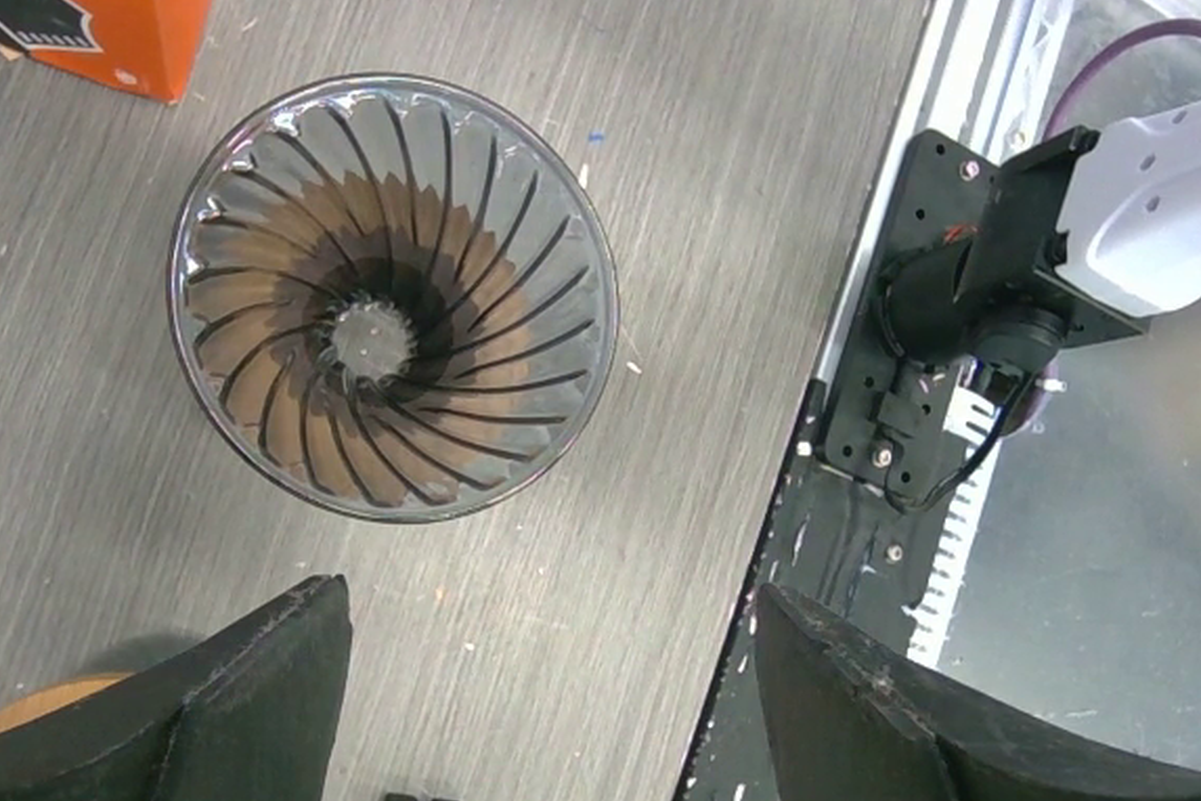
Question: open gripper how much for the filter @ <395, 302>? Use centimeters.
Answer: 10.8

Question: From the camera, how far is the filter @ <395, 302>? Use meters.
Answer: 0.289

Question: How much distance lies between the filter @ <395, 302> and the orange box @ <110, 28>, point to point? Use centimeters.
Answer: 16.2

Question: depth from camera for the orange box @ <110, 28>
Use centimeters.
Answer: 32.9

